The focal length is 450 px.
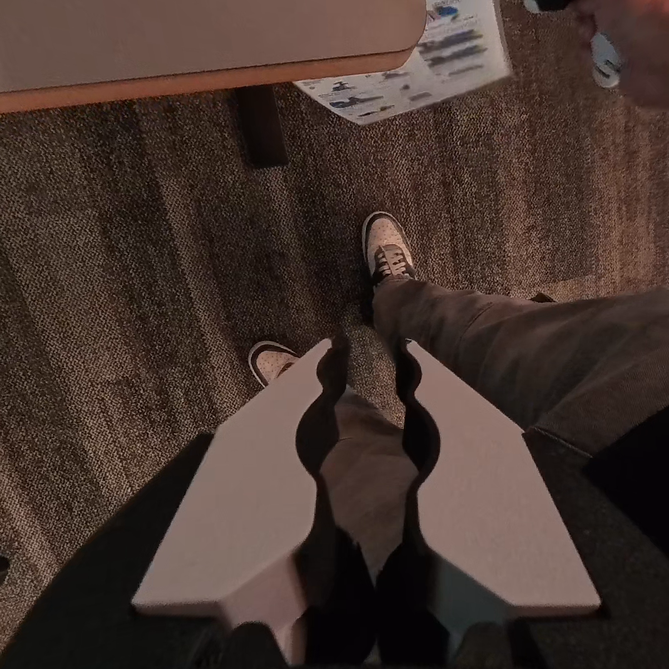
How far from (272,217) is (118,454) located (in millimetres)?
635

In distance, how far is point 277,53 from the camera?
1.149ft

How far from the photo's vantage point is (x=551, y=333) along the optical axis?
16.42 inches

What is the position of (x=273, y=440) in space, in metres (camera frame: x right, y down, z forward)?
(-0.012, 0.023, 0.093)

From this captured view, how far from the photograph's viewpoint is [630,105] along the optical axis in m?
1.134

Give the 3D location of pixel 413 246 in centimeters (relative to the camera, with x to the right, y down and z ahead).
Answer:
(19.7, -19.6, 108.9)

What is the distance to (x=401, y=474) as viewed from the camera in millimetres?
323

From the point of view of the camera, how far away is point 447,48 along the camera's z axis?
0.551 metres

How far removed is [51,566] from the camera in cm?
103.9

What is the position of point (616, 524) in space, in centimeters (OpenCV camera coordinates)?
(4.8, 3.2, 6.8)

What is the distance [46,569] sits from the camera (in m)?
1.039

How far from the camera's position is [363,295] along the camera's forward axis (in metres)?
1.084

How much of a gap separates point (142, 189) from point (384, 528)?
0.939 metres

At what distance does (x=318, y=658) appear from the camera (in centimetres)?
10.7
